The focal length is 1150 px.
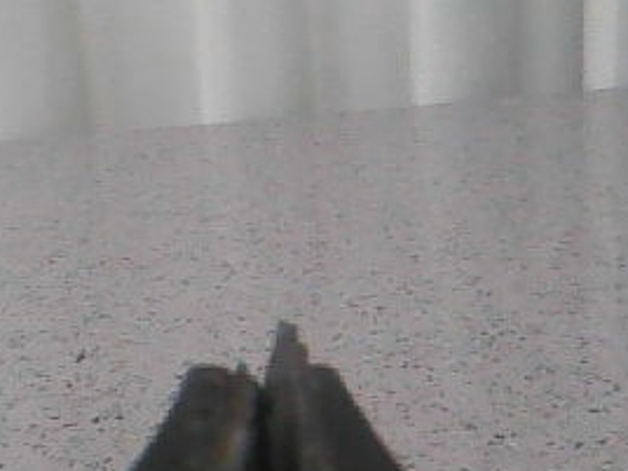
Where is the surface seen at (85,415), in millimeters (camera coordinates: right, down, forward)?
(-72, 57, 362)

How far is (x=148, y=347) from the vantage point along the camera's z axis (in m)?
0.41

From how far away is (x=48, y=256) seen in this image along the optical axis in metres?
0.50

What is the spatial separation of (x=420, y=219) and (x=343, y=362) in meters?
0.14

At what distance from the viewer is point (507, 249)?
472 millimetres

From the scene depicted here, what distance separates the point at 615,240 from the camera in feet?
1.56

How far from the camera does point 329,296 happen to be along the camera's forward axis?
1.433ft

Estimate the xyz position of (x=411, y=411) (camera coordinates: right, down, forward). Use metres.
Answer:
(0.029, 0.053, 0.350)

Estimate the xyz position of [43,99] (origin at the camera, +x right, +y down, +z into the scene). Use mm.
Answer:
(-167, -84, 701)

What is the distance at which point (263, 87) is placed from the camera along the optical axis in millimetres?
707

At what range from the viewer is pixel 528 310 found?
1.358 ft

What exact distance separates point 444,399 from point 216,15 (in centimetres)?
38.8

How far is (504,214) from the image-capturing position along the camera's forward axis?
0.51 meters

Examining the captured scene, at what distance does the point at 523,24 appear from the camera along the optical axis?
72.0cm

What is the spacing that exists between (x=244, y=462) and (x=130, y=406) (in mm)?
276

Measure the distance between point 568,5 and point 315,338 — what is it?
0.40 meters
